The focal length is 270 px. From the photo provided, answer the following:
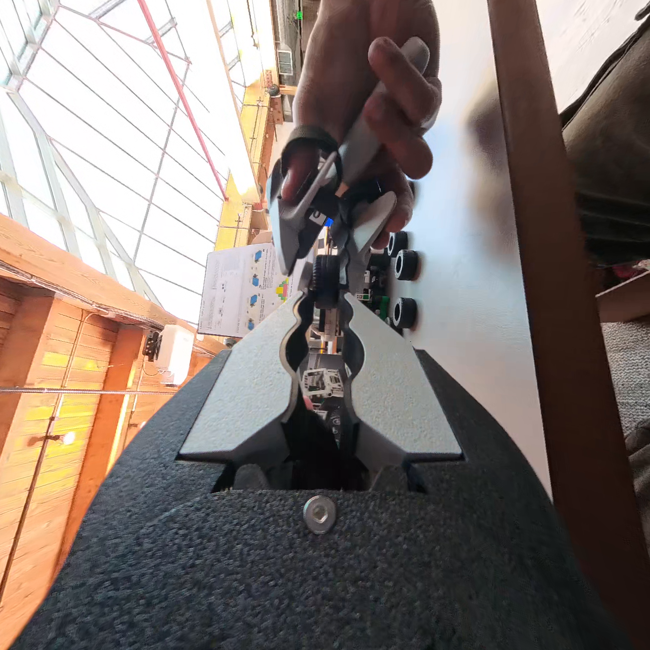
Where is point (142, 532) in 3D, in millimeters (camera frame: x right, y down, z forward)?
(-33, 38, 49)

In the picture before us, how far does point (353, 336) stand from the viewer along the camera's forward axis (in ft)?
0.337

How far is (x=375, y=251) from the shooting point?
0.368 meters

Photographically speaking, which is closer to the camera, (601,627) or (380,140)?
(601,627)

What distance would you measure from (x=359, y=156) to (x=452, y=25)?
0.148 m

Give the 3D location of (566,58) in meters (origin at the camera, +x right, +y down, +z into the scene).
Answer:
(0.862, -0.948, 0.971)

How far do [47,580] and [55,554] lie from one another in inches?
8.88

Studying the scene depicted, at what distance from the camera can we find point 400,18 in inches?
6.18

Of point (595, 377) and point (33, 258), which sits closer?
point (595, 377)

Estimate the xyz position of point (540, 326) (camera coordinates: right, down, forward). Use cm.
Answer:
(9.1, 0.1, 11.5)

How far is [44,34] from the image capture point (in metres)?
3.882

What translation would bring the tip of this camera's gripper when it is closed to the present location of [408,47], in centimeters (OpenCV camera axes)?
(4.9, -14.8, 0.7)

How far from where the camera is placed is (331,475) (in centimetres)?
9.0

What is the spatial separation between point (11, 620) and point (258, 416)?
461.8 cm

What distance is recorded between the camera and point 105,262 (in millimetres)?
4652

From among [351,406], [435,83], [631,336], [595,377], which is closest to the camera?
[351,406]

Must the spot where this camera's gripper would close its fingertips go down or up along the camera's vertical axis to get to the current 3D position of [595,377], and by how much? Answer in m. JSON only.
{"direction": "down", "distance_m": 0.035}

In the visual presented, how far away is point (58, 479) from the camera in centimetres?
288.6

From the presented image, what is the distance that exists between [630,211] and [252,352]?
1.241 feet

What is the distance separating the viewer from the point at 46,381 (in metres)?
2.691

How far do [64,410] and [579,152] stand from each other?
13.634 feet

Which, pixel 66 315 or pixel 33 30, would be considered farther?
pixel 33 30

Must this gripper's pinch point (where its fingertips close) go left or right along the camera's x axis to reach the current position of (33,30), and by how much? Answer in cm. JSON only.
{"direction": "left", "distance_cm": 418.3}

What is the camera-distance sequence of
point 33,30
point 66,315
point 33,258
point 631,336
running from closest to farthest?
point 631,336
point 33,258
point 66,315
point 33,30

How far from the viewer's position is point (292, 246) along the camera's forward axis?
0.538ft

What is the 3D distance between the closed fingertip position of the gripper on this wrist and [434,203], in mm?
147

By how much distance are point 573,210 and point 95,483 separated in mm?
4508
